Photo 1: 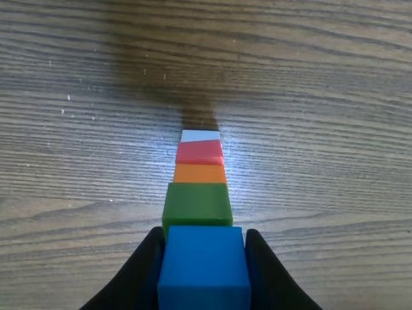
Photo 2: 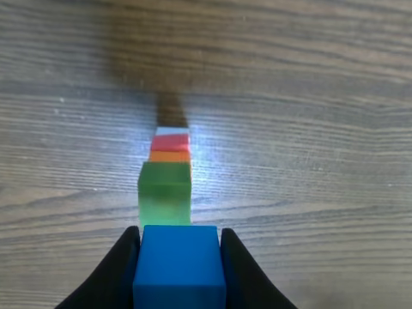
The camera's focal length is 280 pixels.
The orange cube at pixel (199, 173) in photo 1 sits 14.0 centimeters from the camera.
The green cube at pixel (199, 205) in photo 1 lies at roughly 10.6 centimeters from the camera.
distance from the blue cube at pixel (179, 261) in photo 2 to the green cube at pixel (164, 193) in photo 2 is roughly 5.3 centimeters
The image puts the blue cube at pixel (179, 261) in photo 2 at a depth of 8.3 centimeters.
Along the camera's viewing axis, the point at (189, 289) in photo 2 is 7.6 centimeters out.
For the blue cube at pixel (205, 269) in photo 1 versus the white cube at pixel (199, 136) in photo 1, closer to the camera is the blue cube.
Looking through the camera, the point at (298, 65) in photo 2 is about 22.3 centimeters away.
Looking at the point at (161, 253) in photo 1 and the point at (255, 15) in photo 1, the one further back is the point at (255, 15) in photo 1.
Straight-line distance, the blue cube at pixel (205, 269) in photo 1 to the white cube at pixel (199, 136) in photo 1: 11.4 centimeters.
